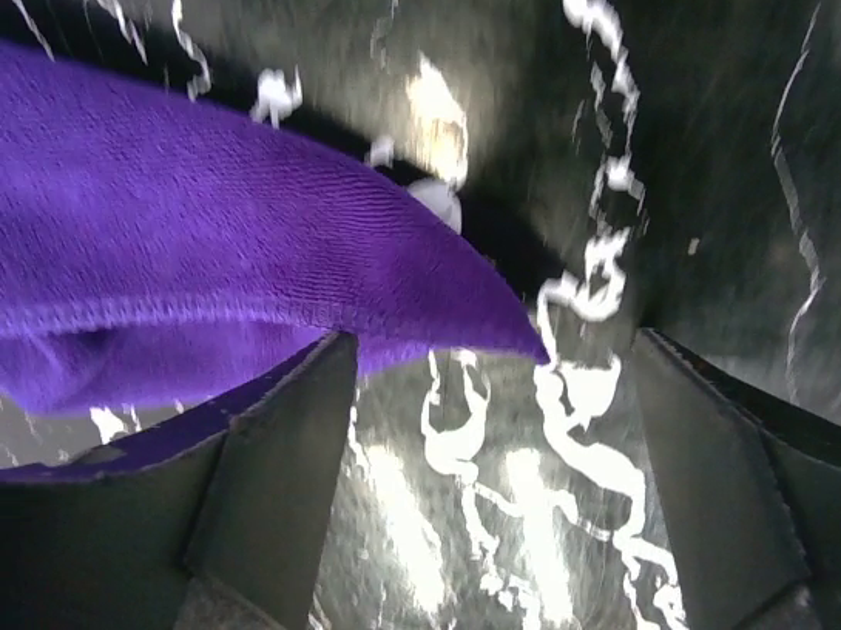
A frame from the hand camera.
how far forward along the approach axis is the purple cloth seen at (187, 243) relative to the finger tips
Answer in centimeters. -> 1.0 cm from the fingertips.
How far is the purple cloth seen at (187, 243) laterally from where the fingertips are, in centimeters? -> 6.9 cm left, roughly.
